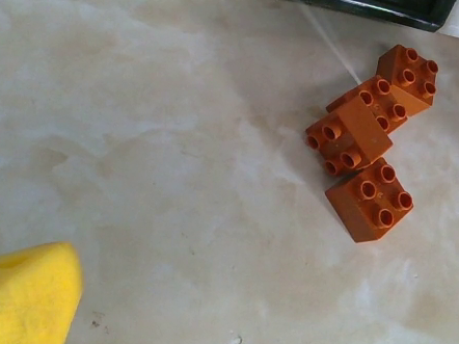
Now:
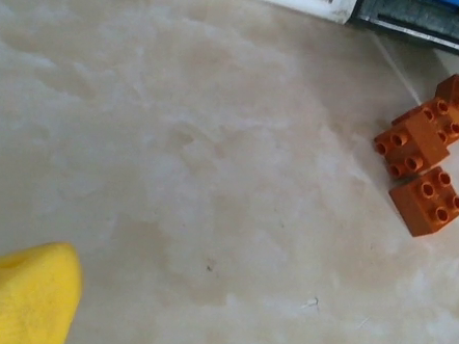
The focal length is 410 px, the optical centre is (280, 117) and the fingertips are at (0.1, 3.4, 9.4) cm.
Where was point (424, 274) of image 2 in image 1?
[370, 285]
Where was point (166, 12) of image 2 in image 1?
out of view
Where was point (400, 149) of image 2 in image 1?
[335, 143]
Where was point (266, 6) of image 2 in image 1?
out of view
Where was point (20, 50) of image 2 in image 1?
out of view
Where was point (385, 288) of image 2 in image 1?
[325, 309]
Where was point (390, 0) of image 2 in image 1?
out of view
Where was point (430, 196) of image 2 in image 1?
[371, 197]
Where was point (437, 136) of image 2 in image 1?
[377, 124]
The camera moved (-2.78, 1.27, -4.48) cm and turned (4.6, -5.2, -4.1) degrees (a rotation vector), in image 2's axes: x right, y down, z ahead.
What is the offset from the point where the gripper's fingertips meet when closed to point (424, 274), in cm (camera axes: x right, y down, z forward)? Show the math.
In image 1: (370, 285)
Lens distortion: small
Corrected for the turn = (370, 285) rotated by (-4.6, 5.2, 4.1) degrees = (400, 337)
Shift in y = 337 − 274 = 63 px
Pixels from centre = 337 − 117 = 220 px
Depth = (focal length × move down − pixels from centre × move ahead) / shift = (410 × 1.27 − 220 × (-4.48)) / 63 = (520.7 − (-985.6)) / 63 = 1506.3 / 63 = 23.9 cm
Right of the camera = (x − centre x) × depth / focal length = (424 − 280) × 23.9 / 410 = 8.4 cm
Down from the camera = (y − centre y) × depth / focal length = (274 − 117) × 23.9 / 410 = 9.2 cm
From the fingertips = (right, down, depth) − fingertips = (8.4, 9.2, 23.9) − (0.1, 3.4, 9.4) = (8.3, 5.8, 14.5) cm
Would closing now pinch that exact spot? no
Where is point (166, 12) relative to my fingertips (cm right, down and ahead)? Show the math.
In image 1: out of view, so can't triangulate
Depth ≈ 24.5 cm
Right of the camera = (x − centre x) × depth / focal length = (166 − 280) × 24.5 / 410 = -6.8 cm
Down from the camera = (y − centre y) × depth / focal length = (12 − 117) × 24.5 / 410 = -6.3 cm
From the fingertips = (right, down, depth) − fingertips = (-6.8, -6.3, 24.5) − (0.1, 3.4, 9.4) = (-6.9, -9.7, 15.1) cm
Would closing now pinch that exact spot? no
